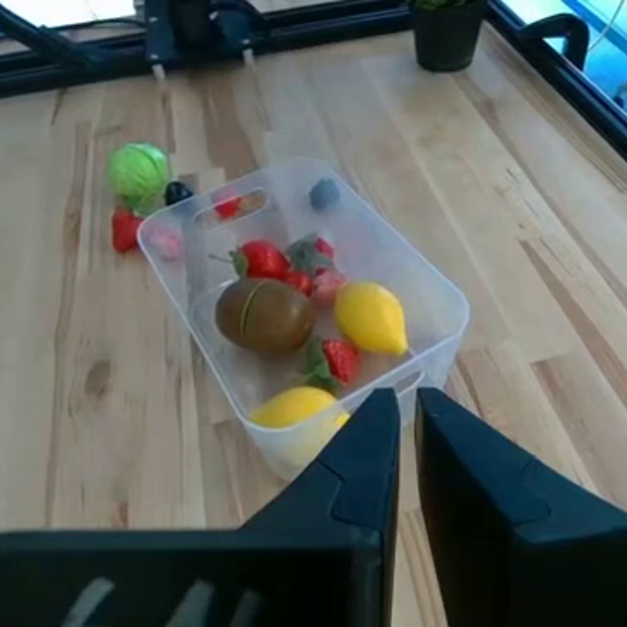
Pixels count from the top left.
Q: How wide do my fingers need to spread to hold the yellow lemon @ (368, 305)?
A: I'd put it at 4.1 cm.
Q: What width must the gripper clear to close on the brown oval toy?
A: Approximately 6.2 cm.
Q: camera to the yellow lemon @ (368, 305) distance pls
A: The depth is 33.1 cm.
